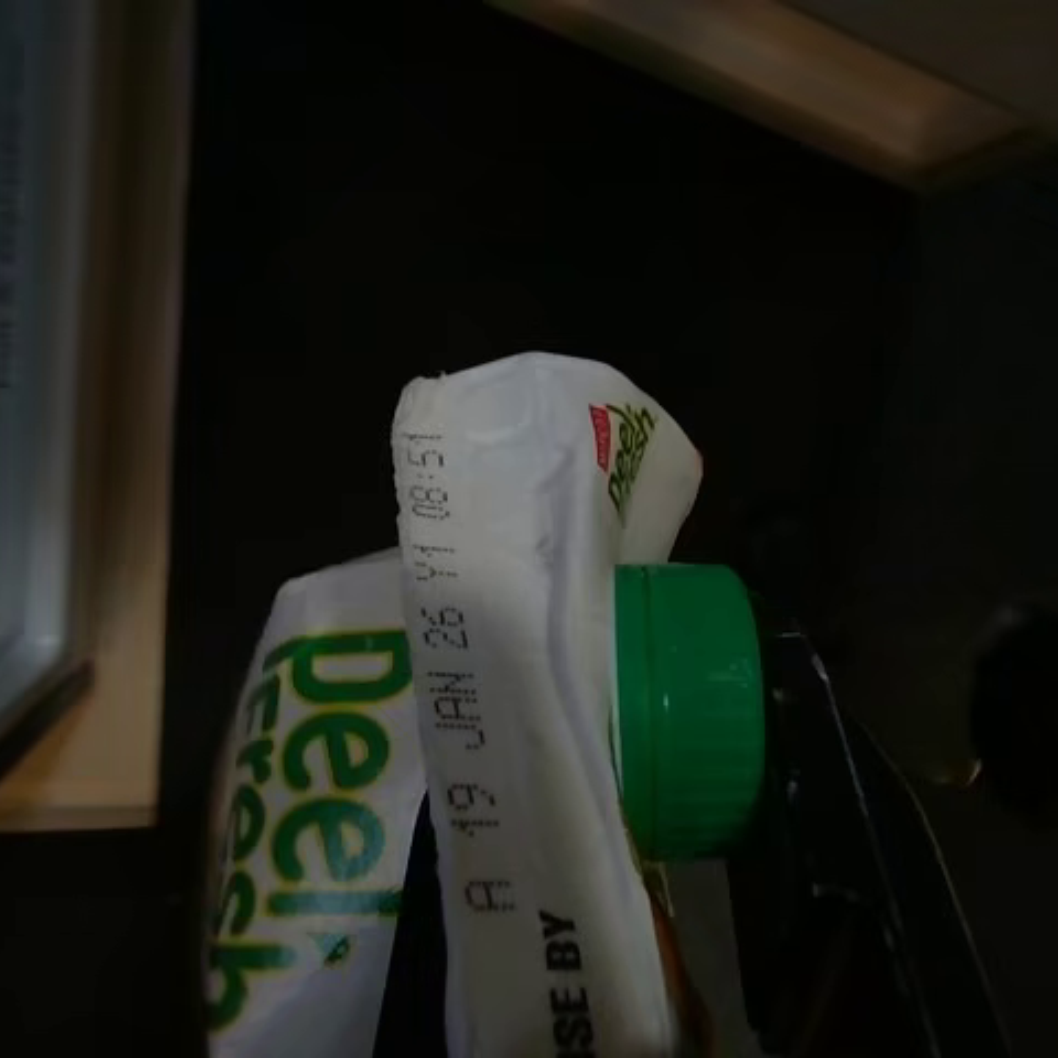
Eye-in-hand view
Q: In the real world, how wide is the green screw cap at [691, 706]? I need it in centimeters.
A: 1.2 centimeters.
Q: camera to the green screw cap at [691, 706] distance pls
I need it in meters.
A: 0.073 meters.
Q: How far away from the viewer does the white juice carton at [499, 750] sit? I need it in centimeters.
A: 6.8 centimeters.
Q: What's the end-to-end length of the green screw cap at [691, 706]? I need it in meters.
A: 0.025 meters.
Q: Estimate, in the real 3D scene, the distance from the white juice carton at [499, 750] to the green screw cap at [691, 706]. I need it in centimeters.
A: 1.6 centimeters.
